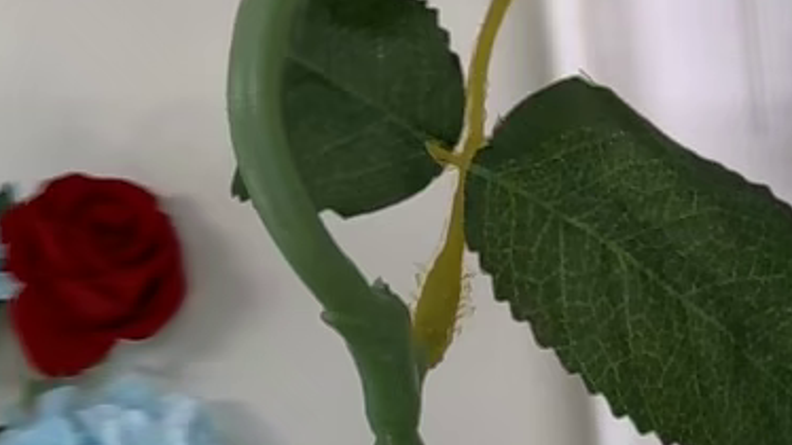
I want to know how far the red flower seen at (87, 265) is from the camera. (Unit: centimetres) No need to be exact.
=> Somewhere near 37 cm.
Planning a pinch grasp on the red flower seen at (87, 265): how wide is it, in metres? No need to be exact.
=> I'd put it at 0.08 m.
